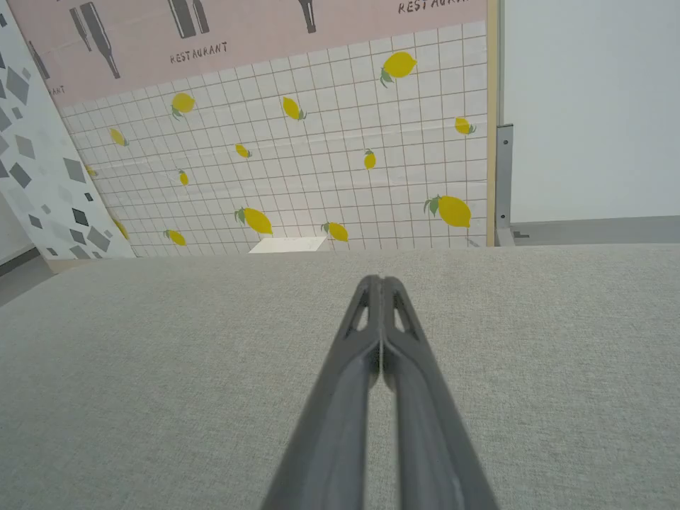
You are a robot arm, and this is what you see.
farther from lens, the spot at x=71, y=127 or the spot at x=651, y=431: the spot at x=71, y=127
the spot at x=2, y=265 depth value: 1784 millimetres
nearest pick (the spot at x=234, y=136, the spot at x=421, y=284): the spot at x=421, y=284
the spot at x=533, y=451 compared to the spot at x=554, y=234, nearer: the spot at x=533, y=451
